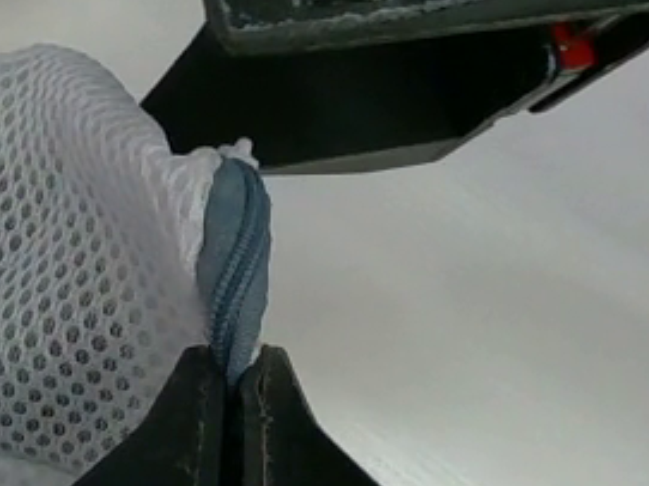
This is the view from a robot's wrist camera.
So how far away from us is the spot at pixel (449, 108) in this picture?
222 mm

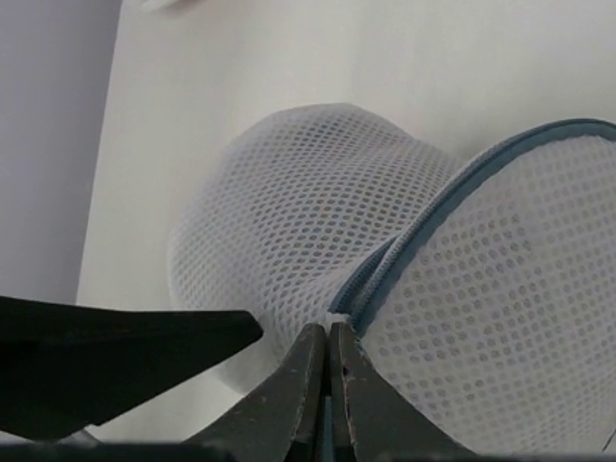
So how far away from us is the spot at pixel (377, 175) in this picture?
227 mm

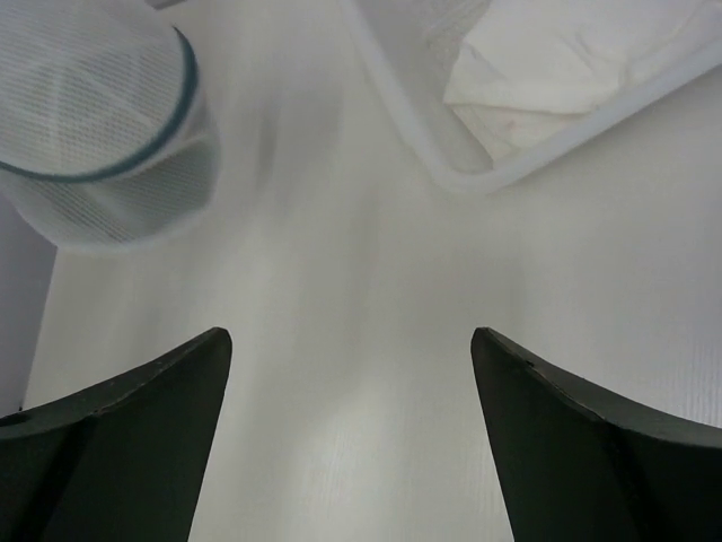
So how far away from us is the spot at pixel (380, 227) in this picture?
428 mm

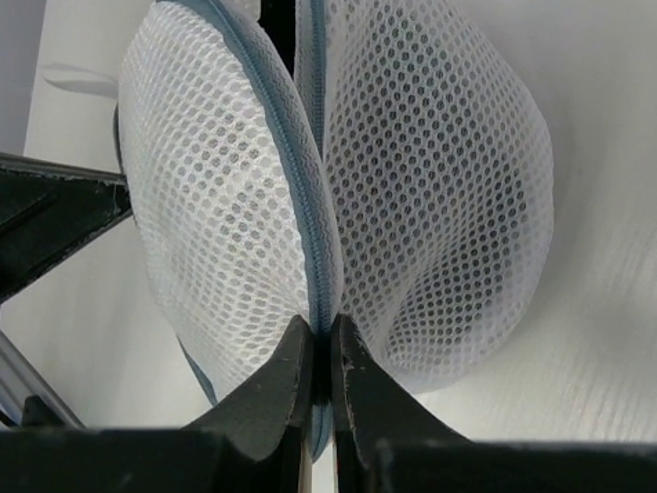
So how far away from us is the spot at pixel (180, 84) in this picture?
146 mm

